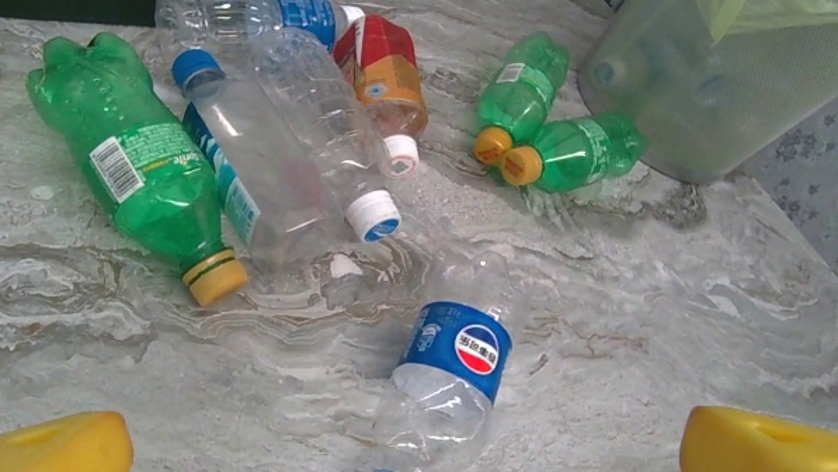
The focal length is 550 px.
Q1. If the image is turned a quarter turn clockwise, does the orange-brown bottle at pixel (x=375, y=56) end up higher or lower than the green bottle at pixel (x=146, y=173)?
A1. lower

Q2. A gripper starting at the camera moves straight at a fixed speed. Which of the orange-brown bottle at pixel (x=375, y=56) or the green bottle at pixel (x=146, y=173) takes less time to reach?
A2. the green bottle

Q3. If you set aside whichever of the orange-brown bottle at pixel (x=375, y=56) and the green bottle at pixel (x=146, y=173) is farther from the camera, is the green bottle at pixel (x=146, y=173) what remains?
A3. yes

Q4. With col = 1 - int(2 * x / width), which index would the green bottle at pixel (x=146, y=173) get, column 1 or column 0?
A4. column 1

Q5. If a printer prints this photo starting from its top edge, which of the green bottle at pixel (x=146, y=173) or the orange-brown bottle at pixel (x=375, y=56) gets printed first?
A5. the orange-brown bottle

